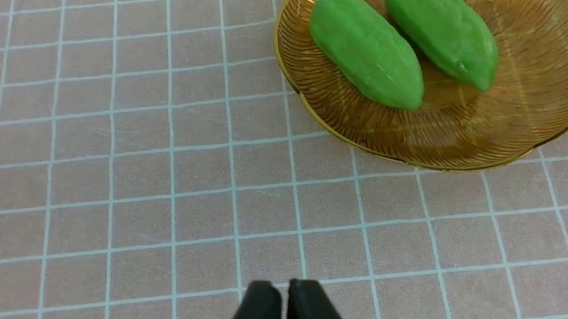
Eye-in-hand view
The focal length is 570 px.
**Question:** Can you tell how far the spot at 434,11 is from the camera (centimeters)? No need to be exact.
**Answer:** 45

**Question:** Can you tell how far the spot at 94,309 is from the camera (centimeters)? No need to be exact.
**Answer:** 40

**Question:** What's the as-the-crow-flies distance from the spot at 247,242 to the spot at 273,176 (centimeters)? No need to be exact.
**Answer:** 6

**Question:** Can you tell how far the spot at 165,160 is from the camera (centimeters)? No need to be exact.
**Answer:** 45

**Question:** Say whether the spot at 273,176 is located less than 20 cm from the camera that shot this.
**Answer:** no

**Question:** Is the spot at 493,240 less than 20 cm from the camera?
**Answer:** no

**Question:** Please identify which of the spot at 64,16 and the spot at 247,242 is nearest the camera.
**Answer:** spot at 247,242

